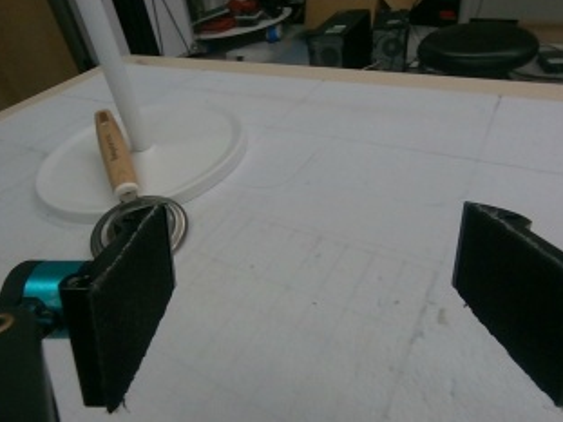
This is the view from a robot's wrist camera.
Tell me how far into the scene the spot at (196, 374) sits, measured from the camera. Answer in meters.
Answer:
0.207 m
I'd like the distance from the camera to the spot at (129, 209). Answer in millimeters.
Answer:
305 mm
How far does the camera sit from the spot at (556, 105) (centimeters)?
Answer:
37.9 cm
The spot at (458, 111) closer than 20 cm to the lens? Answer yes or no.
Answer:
no
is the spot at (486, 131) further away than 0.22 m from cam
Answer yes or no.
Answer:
yes
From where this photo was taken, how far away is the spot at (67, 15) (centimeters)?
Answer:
187.6 cm
